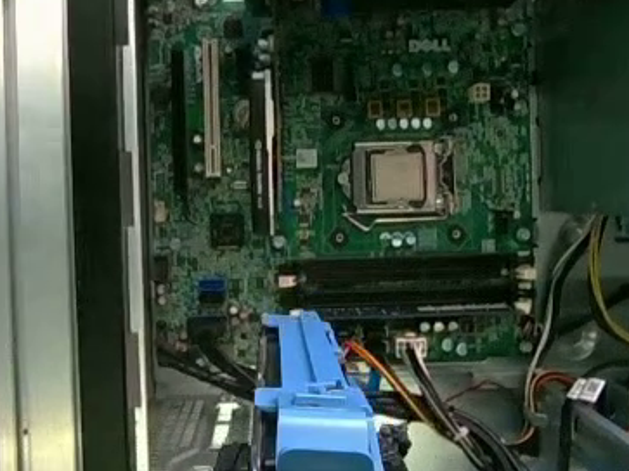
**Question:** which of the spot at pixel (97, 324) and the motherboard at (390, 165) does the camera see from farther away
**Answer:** motherboard at (390, 165)

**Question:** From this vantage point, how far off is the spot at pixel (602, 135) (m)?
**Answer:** 0.371

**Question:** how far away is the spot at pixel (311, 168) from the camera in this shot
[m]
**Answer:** 0.438

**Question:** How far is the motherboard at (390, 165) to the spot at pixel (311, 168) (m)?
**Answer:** 0.050

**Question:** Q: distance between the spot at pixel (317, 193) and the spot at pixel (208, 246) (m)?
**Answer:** 0.077

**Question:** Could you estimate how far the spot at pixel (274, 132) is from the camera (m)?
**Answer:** 0.369

